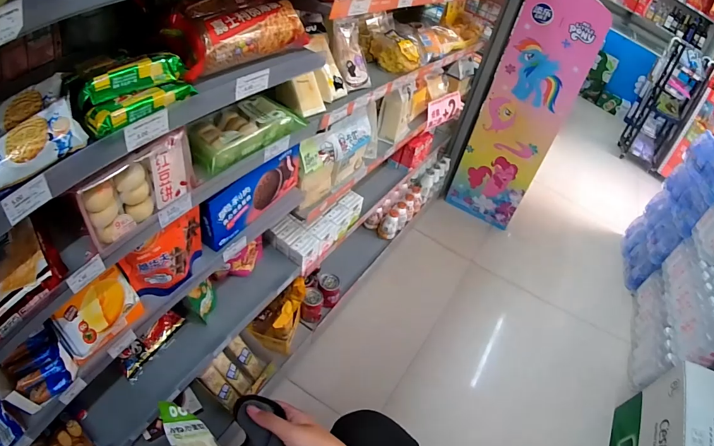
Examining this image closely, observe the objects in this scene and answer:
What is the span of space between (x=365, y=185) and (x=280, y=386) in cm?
63.4

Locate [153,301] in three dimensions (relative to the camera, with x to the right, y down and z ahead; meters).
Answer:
(-0.303, 0.117, 0.505)

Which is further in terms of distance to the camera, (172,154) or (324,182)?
(324,182)

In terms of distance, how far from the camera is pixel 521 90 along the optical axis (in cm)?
127.2

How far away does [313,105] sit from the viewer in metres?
0.641

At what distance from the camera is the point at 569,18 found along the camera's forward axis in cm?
104.3

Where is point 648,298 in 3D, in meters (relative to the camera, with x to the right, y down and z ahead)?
(1.255, 0.381, 1.338)

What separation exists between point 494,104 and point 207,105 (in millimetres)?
1220

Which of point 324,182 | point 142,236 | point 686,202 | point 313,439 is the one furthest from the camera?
point 686,202

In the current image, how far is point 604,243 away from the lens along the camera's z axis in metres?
1.765

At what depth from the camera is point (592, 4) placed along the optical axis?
3.183 feet

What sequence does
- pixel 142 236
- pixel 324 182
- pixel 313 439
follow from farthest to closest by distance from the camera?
pixel 324 182 > pixel 142 236 > pixel 313 439

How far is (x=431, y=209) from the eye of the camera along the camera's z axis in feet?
5.606

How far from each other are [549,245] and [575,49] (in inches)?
38.80

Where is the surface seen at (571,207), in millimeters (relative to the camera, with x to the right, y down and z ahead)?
(1306, -78, 2116)

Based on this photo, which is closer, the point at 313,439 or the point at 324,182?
the point at 313,439

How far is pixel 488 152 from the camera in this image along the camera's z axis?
1513mm

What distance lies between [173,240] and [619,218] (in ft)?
7.936

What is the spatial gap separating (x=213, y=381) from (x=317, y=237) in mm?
425

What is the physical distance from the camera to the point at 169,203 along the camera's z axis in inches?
16.98

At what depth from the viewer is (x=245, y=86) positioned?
1.412 feet

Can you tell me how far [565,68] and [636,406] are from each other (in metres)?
1.235
